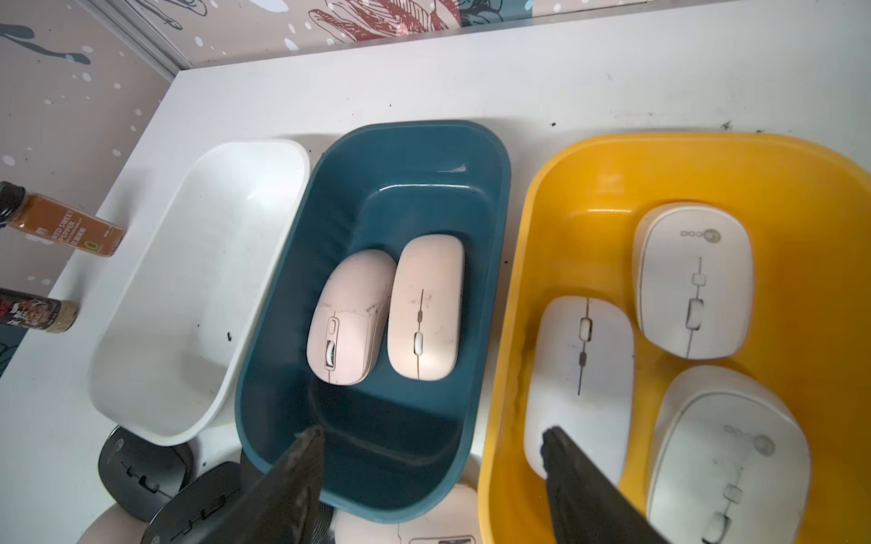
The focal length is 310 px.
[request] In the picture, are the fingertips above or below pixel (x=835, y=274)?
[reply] below
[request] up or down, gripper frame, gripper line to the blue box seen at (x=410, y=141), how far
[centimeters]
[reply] up: 6.3
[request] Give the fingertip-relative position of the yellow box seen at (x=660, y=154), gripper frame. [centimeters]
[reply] right: 14.0 / up: 6.2 / forward: 13.8
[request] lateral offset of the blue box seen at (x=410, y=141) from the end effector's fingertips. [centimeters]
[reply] left: 2.1
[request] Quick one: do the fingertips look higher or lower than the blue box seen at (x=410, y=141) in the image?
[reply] lower
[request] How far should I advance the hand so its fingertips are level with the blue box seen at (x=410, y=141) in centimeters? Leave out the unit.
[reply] 21.0
